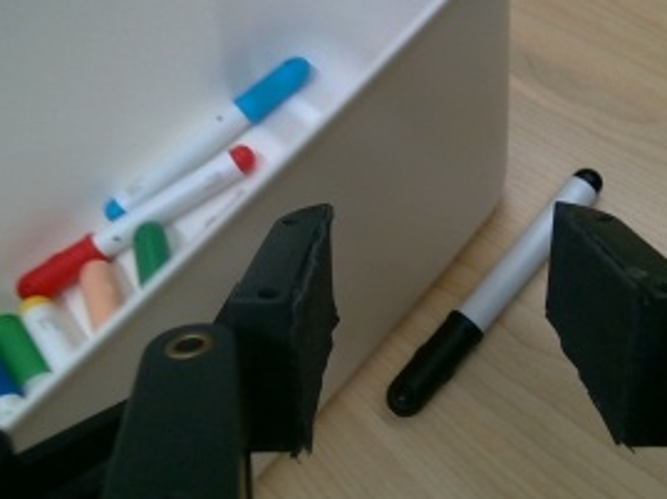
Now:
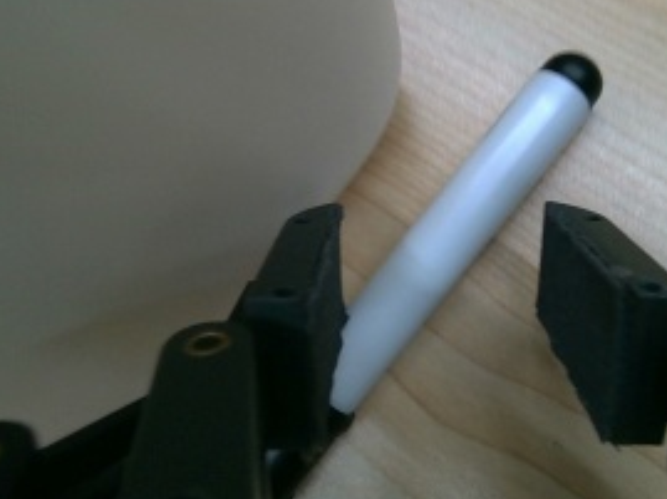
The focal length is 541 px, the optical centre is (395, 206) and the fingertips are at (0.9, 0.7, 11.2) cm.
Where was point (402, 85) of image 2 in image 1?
[500, 185]
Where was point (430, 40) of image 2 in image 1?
[514, 160]
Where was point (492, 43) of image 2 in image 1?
[544, 162]
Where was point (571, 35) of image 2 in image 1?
[587, 160]
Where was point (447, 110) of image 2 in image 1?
[524, 197]
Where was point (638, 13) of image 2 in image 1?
[622, 150]
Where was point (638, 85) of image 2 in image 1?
[623, 186]
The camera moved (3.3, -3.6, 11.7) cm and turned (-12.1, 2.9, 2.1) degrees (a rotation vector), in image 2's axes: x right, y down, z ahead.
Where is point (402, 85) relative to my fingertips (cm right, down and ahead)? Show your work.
Match in image 1: (500, 185)
Lens distortion: small
With the camera's turn undone = (500, 185) rotated by (12.1, -2.9, -2.1) degrees = (472, 65)
Shift in x = 472 - 402 = 70 px
Pixels from centre = 472 - 395 = 77 px
Depth = (focal length * move right - pixels from centre * move ahead) / shift = (541 * 3.3 - 77 * 11.7) / 70 = (1785.3 - 900.9) / 70 = 884.4 / 70 = 12.6 cm
Right of the camera = (x - centre x) * depth / focal length = (402 - 395) * 12.6 / 541 = 0.2 cm
Down from the camera = (y - centre y) * depth / focal length = (85 - 206) * 12.6 / 541 = -2.8 cm
Offset = (right, down, depth) - fingertips = (0.2, -2.8, 12.6) - (0.9, 0.7, 11.2) = (-0.7, -3.5, 1.4) cm
Between the fingers? no
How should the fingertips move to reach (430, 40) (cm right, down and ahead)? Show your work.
Match in image 1: (514, 160)
Lens distortion: small
With the camera's turn undone = (514, 160) rotated by (12.1, -2.9, -2.1) degrees = (486, 38)
Shift in x = 486 - 430 = 56 px
Pixels from centre = 486 - 395 = 91 px
Depth = (focal length * move right - pixels from centre * move ahead) / shift = (541 * 3.3 - 91 * 11.7) / 56 = (1785.3 - 1064.7) / 56 = 720.6 / 56 = 12.9 cm
Right of the camera = (x - centre x) * depth / focal length = (430 - 395) * 12.9 / 541 = 0.8 cm
Down from the camera = (y - centre y) * depth / focal length = (40 - 206) * 12.9 / 541 = -4.0 cm
Offset = (right, down, depth) - fingertips = (0.8, -4.0, 12.9) - (0.9, 0.7, 11.2) = (-0.1, -4.7, 1.7) cm
Between the fingers? no
